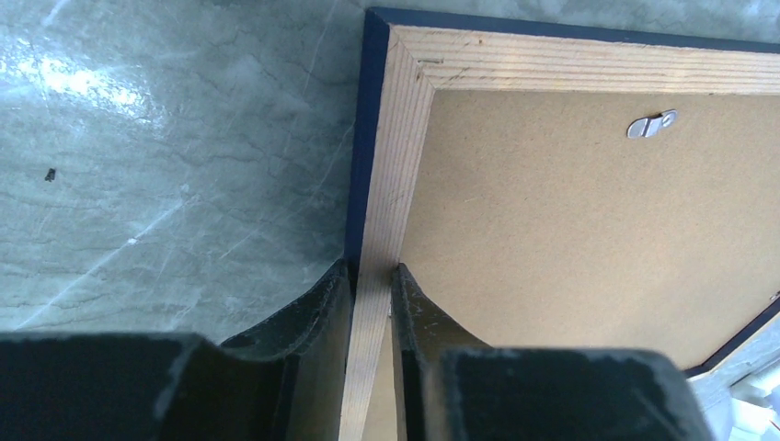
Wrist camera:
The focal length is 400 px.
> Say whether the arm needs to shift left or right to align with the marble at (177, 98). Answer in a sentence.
To reach the marble at (177, 98), the hand has to go left.
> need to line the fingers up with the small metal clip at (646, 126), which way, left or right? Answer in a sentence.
In this image, the small metal clip at (646, 126) sits on the gripper's right.
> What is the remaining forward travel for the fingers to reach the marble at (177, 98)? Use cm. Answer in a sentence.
The forward offset of the marble at (177, 98) from the gripper's fingertips along the gripper's axis is 0.6 centimetres.
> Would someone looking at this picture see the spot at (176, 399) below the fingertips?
Yes.
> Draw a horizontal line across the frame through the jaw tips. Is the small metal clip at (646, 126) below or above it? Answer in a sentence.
The small metal clip at (646, 126) appears above the jaw tips in the frame.
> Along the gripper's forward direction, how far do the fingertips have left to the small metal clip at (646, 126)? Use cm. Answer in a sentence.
The gripper's remaining advance to be level with the small metal clip at (646, 126) is 4.5 centimetres.
